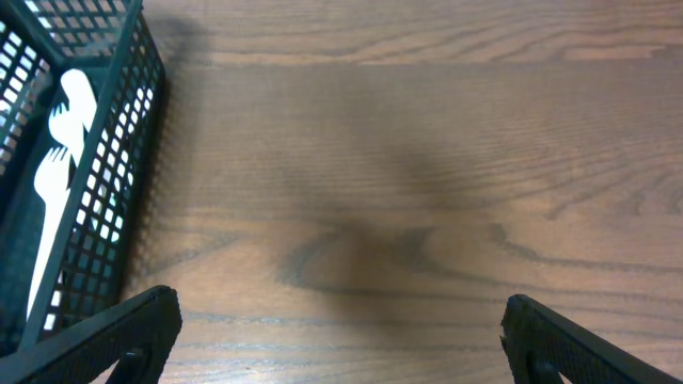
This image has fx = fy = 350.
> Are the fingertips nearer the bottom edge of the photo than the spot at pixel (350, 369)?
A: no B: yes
A: no
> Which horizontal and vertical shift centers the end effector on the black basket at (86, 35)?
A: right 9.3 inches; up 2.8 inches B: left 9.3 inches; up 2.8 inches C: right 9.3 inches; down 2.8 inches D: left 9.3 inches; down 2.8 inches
B: left 9.3 inches; up 2.8 inches
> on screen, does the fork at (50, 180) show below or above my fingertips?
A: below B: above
B: above
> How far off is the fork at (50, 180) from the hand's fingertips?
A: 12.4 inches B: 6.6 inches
A: 12.4 inches
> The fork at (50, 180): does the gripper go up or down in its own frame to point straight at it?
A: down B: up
A: down
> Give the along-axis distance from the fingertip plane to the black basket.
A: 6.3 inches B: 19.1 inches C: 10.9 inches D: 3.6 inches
C: 10.9 inches
